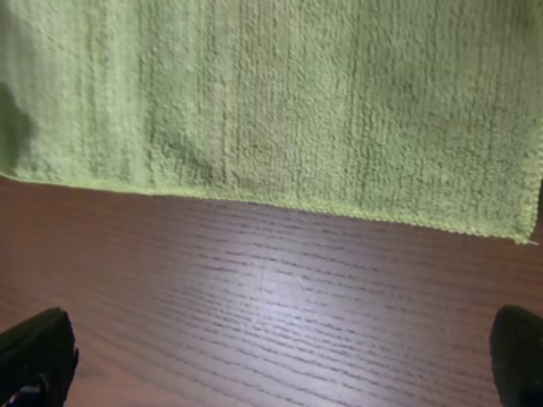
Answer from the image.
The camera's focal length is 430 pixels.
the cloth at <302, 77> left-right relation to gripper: right
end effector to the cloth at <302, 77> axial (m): 0.12
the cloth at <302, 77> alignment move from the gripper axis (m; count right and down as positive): 0.01, -0.04
